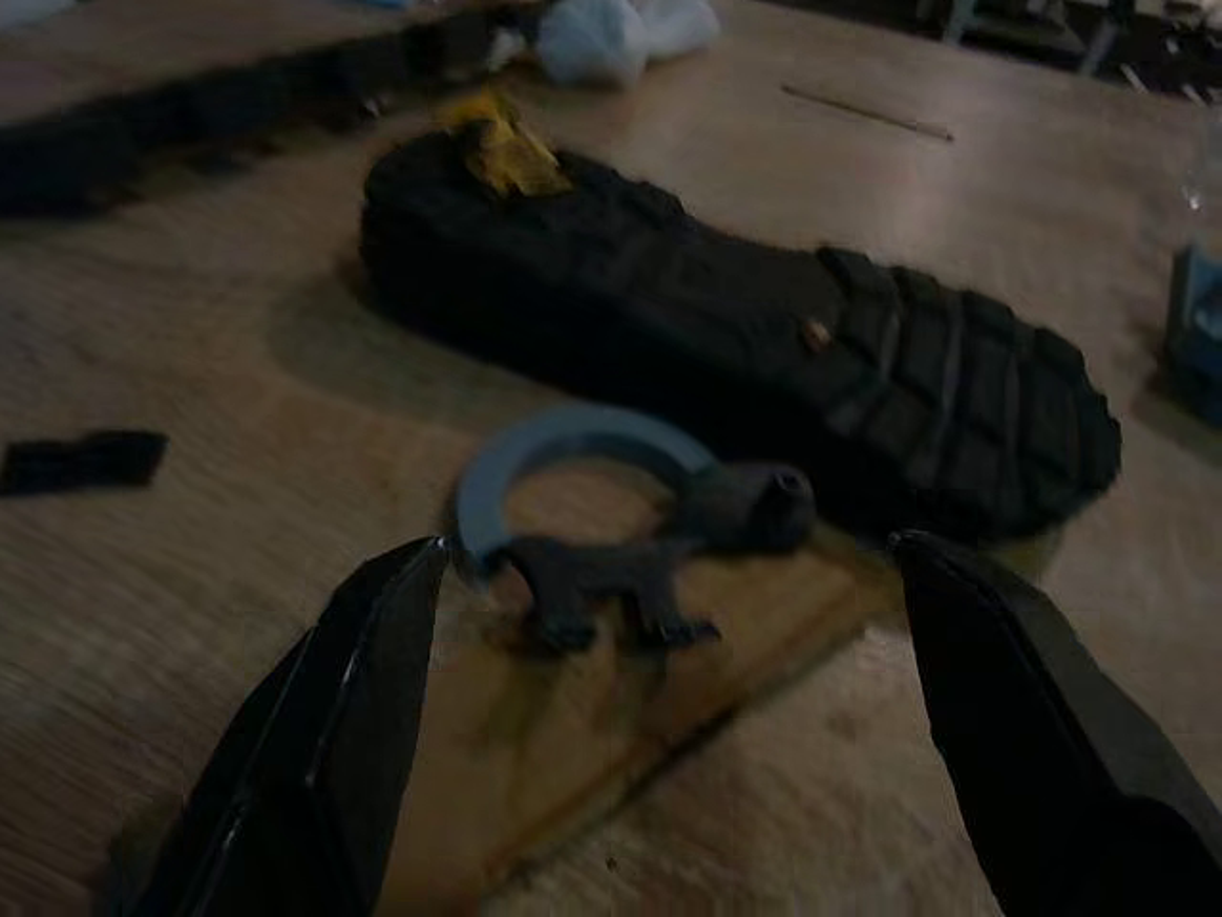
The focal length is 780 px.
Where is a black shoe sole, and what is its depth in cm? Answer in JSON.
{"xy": [940, 415], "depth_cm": 17.9}
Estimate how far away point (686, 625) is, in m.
0.143
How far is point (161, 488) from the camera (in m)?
0.162
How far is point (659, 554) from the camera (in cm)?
15.5
